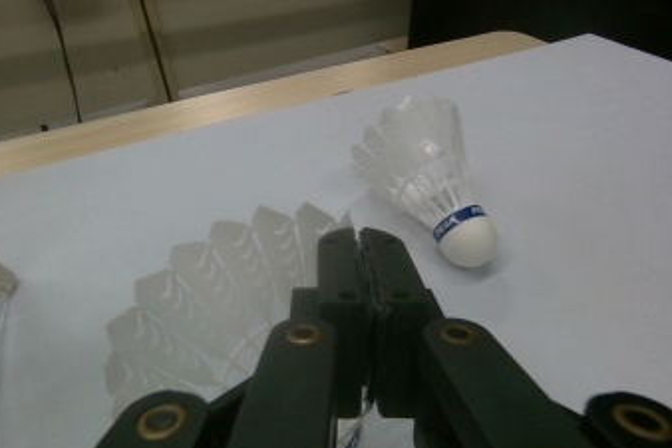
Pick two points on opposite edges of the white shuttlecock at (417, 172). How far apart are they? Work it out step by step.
Real size: about 7.2 cm
Opposite edges: (396, 107), (443, 253)
Apparent size = sqrt((443 - 396)^2 + (253 - 107)^2) = 153 px
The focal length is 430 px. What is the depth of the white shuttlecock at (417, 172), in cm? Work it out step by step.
Distance from the camera = focal length * real size / apparent size = 430 * 7.2 / 153 = 20.2 cm
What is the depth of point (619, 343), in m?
0.172
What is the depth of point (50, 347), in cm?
18.4
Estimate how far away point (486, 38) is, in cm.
47.9
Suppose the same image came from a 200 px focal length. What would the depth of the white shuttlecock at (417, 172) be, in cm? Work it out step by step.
Distance from the camera = focal length * real size / apparent size = 200 * 7.2 / 153 = 9.4 cm
